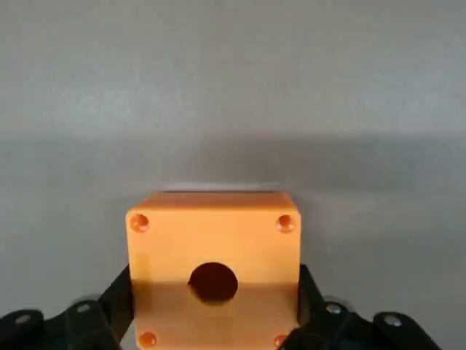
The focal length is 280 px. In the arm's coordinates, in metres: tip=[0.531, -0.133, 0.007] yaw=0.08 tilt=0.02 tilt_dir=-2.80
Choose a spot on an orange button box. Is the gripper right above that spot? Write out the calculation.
Orange button box: pixel (213, 240)
Going straight down, the gripper lands at: (219, 270)
Error right in the image ≈ 0.000 m
Error up in the image ≈ 0.028 m
Image right, in the arm's axes = (cos(yaw), sin(yaw)) = (cos(0.08), sin(0.08)) = (0.997, 0.080)
Image up, in the arm's axes = (-sin(yaw), cos(yaw)) = (-0.080, 0.997)
Move = error right * image right + error up * image up = 0.000 * (0.997, 0.080) + 0.028 * (-0.080, 0.997) = (-0.002, 0.028) m
New position = tip + move = (0.531, -0.133) + (-0.002, 0.028) = (0.529, -0.105) m
Length of the move = sqrt((-0.002)^2 + 0.028^2) = 0.028 m
Lined up (within 0.02 m)? 0.028 >= 0.02, so no
